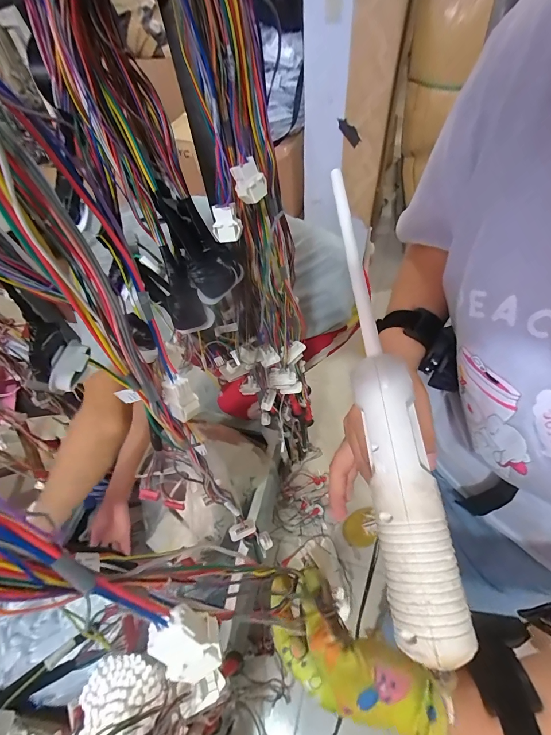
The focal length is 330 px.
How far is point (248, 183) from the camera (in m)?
0.281
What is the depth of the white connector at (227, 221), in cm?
30.4
